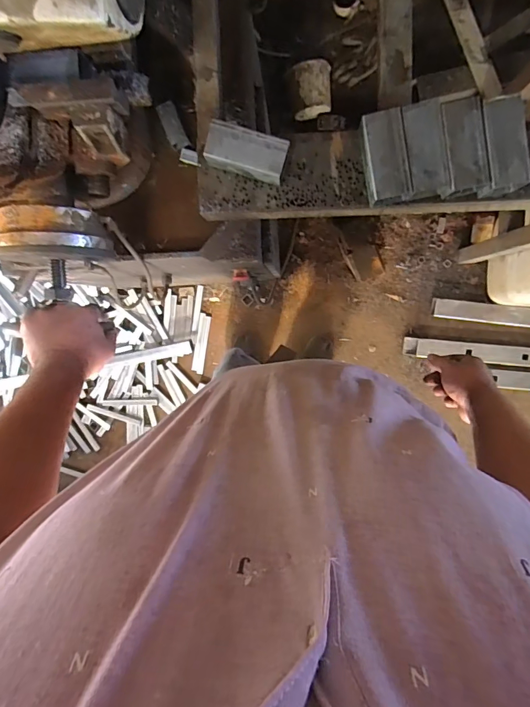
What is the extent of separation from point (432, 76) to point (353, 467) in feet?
4.320

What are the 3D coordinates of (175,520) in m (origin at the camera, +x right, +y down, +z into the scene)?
(-0.051, 0.095, 0.238)

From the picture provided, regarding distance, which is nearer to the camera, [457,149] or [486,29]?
[457,149]

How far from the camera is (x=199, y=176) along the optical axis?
56.4 centimetres

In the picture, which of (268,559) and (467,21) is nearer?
(268,559)

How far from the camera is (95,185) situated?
598 millimetres

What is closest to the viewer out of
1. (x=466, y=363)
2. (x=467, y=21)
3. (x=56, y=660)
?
(x=56, y=660)

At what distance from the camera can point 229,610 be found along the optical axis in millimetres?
199

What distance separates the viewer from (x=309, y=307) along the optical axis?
4.497 feet

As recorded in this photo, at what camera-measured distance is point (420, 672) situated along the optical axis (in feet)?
0.569

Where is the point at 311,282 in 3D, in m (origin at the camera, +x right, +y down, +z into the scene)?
(0.151, -0.226, 1.344)

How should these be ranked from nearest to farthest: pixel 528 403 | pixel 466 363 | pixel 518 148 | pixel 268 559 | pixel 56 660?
pixel 56 660
pixel 268 559
pixel 518 148
pixel 466 363
pixel 528 403

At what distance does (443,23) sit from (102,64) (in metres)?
1.139

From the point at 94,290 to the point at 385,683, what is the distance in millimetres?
1260

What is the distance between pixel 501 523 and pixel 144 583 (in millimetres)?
197

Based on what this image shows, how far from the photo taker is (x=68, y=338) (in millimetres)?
541

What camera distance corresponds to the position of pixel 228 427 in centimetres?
34.0

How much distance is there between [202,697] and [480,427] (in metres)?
0.494

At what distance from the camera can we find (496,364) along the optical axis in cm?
132.0

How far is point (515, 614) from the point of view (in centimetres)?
19.1

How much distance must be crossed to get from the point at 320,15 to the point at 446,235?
751mm

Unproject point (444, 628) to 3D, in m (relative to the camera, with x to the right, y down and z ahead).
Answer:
(0.080, 0.122, 0.186)

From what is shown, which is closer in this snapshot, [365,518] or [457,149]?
[365,518]
